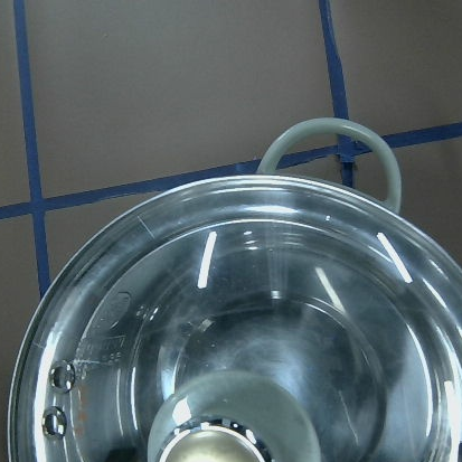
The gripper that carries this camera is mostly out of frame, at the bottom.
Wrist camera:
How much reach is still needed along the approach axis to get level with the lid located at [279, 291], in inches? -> 6.2 in
